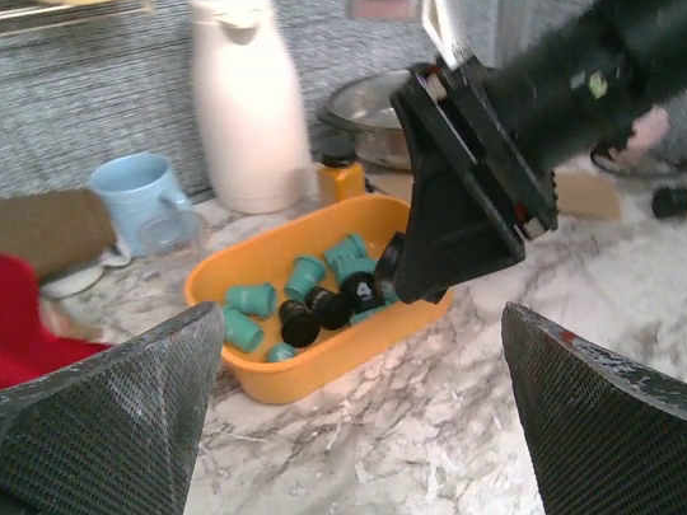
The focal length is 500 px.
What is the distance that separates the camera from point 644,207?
1.991 ft

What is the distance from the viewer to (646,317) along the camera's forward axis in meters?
0.465

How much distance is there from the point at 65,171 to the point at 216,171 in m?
0.192

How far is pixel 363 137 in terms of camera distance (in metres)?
0.663

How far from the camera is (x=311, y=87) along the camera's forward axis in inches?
30.27

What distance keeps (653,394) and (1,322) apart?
0.474m

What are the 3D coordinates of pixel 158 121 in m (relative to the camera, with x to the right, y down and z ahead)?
(-0.246, -0.181, 0.669)

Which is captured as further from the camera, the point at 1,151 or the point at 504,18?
the point at 504,18

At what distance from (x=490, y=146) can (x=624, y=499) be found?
0.168 metres

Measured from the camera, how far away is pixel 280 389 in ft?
1.288

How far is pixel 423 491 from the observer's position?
35.2 centimetres

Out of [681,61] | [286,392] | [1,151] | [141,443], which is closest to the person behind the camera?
[141,443]

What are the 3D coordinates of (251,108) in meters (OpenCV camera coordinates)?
(-0.102, -0.166, 0.558)

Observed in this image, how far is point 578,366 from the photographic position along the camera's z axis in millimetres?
92

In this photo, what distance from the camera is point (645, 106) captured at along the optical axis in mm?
204

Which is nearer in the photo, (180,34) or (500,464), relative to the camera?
(500,464)

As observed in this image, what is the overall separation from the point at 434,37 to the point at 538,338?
0.158m

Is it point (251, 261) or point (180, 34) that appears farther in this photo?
point (180, 34)

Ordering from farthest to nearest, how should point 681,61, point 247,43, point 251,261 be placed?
point 247,43 > point 251,261 > point 681,61

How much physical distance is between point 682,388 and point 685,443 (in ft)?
0.085

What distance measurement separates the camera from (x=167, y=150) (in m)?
0.694

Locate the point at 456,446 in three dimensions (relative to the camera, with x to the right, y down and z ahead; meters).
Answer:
(0.086, 0.145, 0.377)

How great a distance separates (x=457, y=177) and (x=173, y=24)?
533 millimetres
